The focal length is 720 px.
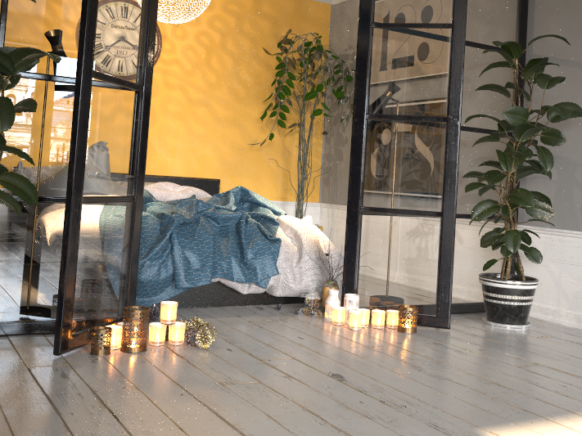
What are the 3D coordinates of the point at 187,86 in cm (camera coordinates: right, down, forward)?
(-94, -120, 656)

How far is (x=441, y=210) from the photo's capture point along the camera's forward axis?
418 cm

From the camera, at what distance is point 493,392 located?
9.77 feet

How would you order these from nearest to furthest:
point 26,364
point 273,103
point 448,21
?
point 26,364 → point 448,21 → point 273,103

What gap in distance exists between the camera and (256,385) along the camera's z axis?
2.90m

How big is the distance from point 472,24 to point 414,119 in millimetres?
993

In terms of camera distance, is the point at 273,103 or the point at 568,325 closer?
the point at 568,325

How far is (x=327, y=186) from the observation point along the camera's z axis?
7.23 m

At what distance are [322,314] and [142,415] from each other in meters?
2.12

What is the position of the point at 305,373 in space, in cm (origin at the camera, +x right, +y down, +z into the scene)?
(6, 65, 311)

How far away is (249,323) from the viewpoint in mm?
4090

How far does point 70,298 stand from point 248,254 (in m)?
1.46

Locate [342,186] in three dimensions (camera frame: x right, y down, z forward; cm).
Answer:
(50, -30, 698)

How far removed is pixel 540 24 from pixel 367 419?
3.36m

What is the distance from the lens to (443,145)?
4.17 metres

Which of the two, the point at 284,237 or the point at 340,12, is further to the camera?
the point at 340,12

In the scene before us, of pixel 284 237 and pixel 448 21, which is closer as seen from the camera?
pixel 448 21

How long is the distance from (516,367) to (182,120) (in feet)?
13.4

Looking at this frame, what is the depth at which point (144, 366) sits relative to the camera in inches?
122

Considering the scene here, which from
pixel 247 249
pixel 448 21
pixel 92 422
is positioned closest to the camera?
pixel 92 422

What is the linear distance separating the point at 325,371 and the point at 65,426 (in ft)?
3.82

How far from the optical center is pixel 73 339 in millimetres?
3224

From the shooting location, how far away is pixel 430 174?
4196 millimetres
